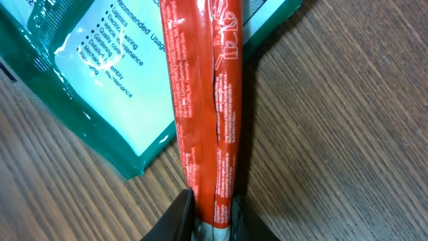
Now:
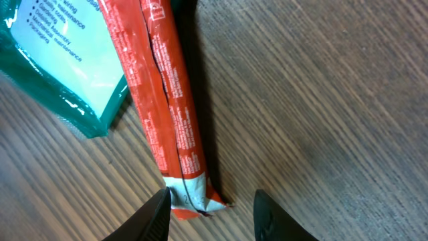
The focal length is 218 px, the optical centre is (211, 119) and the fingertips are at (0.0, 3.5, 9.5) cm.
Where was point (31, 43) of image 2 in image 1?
[76, 72]
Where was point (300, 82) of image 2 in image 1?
[370, 148]
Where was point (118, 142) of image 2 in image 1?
[151, 184]
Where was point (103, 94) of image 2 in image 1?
[149, 134]
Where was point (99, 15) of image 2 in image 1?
[161, 54]
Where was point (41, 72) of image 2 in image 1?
[77, 100]
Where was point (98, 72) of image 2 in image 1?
[148, 111]
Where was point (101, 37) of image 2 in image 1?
[158, 76]
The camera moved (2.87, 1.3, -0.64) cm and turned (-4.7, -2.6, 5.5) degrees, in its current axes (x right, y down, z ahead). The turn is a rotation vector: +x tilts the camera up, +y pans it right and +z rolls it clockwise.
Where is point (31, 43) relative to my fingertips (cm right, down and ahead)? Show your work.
Match in image 1: (76, 72)
Lens distortion: small
With the camera's turn undone = (76, 72) rotated by (4.7, 2.6, -5.5) degrees = (82, 67)
Parallax in x = 82 − 31 = 51 px
Pixels from centre = 82 − 211 = -129 px
Depth = (focal length × move right − pixels from centre × move ahead) ÷ parallax = (218 × 2.87 − (-129) × (-0.64)) ÷ 51 = (625.66 − 82.56) ÷ 51 = 543.1 ÷ 51 = 10.6 cm
Right of the camera ≈ -8.9 cm
Down from the camera ≈ -3.8 cm
Offset = (right, down, depth) − fingertips = (-8.9, -3.8, 10.6) − (0.0, 3.5, 9.5) = (-8.9, -7.3, 1.1) cm
Would closing now pinch that exact spot? no
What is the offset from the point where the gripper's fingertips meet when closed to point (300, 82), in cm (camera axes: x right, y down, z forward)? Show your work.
Match in image 1: (370, 148)
Lens distortion: small
With the camera's turn undone = (370, 148) rotated by (4.7, 2.6, -5.5) degrees = (386, 114)
Parallax in x = 386 − 300 = 86 px
Pixels from centre = 386 − 211 = 175 px
Depth = (focal length × move right − pixels from centre × move ahead) ÷ parallax = (218 × 2.87 − 175 × (-0.64)) ÷ 86 = (625.66 − (-112)) ÷ 86 = 737.66 ÷ 86 = 8.6 cm
Right of the camera = (x − centre x) × depth ÷ focal length = (300 − 211) × 8.6 ÷ 218 = 3.5 cm
Down from the camera = (y − centre y) × depth ÷ focal length = (82 − 119) × 8.6 ÷ 218 = -1.5 cm
Offset = (right, down, depth) − fingertips = (3.5, -1.5, 8.6) − (0.0, 3.5, 9.5) = (3.5, -5.0, -0.9) cm
Would closing now pinch that exact spot? no
